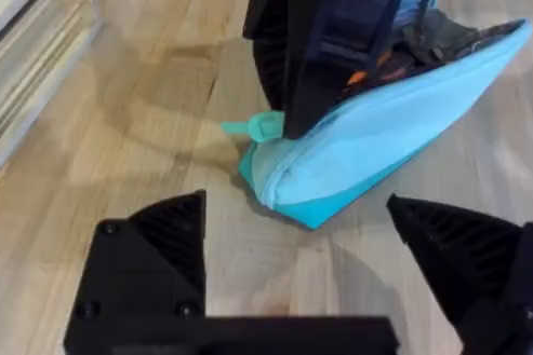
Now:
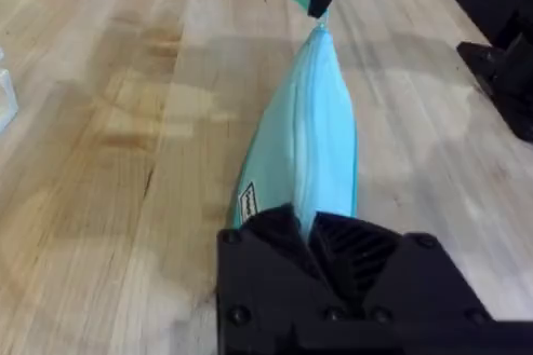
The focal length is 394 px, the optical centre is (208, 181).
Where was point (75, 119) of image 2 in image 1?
[150, 32]
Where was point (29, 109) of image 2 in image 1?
[112, 23]
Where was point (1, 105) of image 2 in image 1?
[89, 19]
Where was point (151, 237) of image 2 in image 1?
[212, 133]
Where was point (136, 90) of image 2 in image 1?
[204, 4]
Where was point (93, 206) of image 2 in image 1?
[165, 106]
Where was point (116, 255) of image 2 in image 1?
[183, 145]
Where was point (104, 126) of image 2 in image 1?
[175, 38]
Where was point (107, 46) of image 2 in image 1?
out of view
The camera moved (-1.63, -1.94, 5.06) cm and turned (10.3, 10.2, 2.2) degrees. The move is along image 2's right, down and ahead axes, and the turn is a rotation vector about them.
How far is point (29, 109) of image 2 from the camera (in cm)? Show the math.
Match in image 1: (112, 23)
Lens distortion: small
Corrected for the turn = (112, 23) rotated by (-10.3, -10.2, -2.2) degrees = (36, 99)
Disparity in y = 99 - 109 = -10 px
Pixels from centre = 99 - 181 = -82 px
Depth = (focal length * move down - pixels from centre * move ahead) / disparity = (394 * (-1.94) - (-82) * 5.06) / (-10) = (-764.36 - (-414.92)) / (-10) = -349.44 / (-10) = 34.9 cm
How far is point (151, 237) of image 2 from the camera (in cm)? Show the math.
Match in image 1: (212, 133)
Lens distortion: small
Corrected for the turn = (212, 133) rotated by (-10.3, -10.2, -2.2) degrees = (141, 205)
Disparity in y = 205 - 237 = -32 px
Pixels from centre = 205 - 181 = 24 px
Depth = (focal length * move down - pixels from centre * move ahead) / disparity = (394 * (-1.94) - 24 * 5.06) / (-32) = (-764.36 - 121.44) / (-32) = -885.8 / (-32) = 27.7 cm
